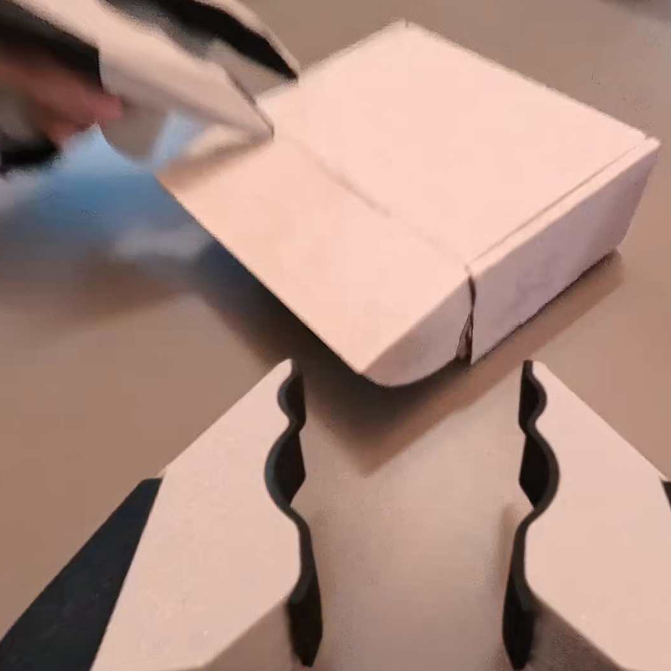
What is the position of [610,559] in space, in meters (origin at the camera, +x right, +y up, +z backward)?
(0.040, -0.033, -0.066)

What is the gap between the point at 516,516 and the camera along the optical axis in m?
0.17

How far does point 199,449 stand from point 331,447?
110 mm

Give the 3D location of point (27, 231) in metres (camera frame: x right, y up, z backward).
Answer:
(-0.164, 0.052, -0.326)

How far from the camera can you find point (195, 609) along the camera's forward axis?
0.07 meters

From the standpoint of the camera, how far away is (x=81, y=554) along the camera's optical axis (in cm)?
7.9

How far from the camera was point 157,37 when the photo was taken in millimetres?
232

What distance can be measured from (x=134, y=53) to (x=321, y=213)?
0.290 feet

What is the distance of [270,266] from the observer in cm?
21.1

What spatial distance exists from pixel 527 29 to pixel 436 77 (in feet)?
0.62

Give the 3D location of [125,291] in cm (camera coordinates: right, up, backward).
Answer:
(-10.1, 1.8, -28.3)

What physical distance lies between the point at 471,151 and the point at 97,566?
0.20m

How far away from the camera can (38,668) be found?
0.06 metres

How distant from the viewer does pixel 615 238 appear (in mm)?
226

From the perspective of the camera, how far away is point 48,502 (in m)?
0.21

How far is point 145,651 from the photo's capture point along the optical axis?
63 millimetres
